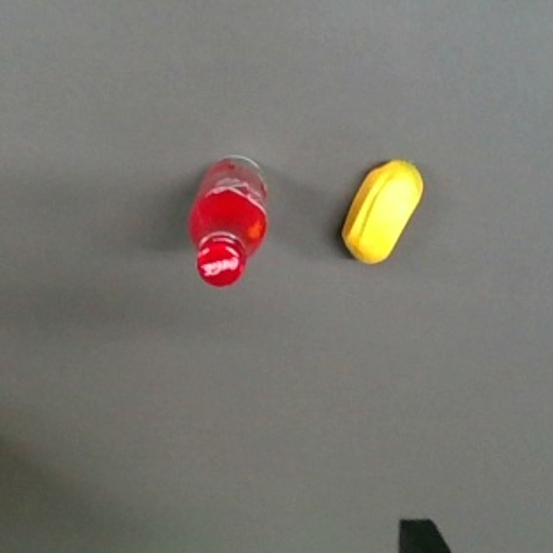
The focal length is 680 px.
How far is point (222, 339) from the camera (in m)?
0.60
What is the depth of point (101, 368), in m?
0.61
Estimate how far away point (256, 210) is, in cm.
43.4
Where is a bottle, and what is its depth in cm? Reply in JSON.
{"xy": [228, 215], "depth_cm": 41.1}
